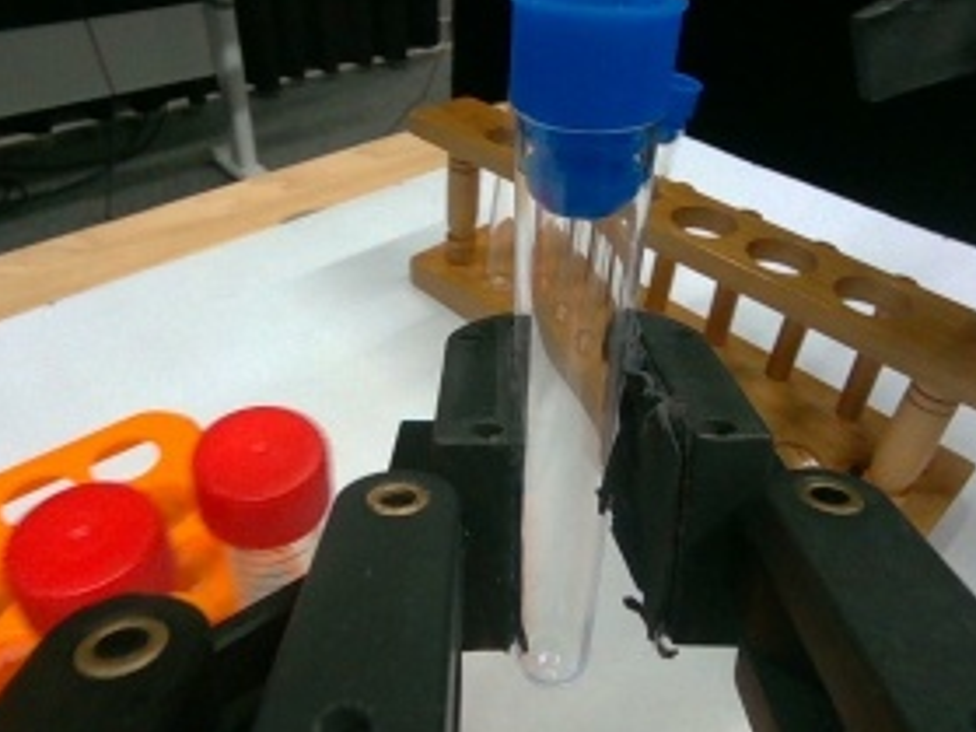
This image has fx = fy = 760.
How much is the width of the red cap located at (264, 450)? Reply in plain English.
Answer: In reality, the red cap located at (264, 450) is 1.8 cm wide.
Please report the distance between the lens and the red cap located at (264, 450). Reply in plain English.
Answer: The range from the camera to the red cap located at (264, 450) is 11.5 cm.
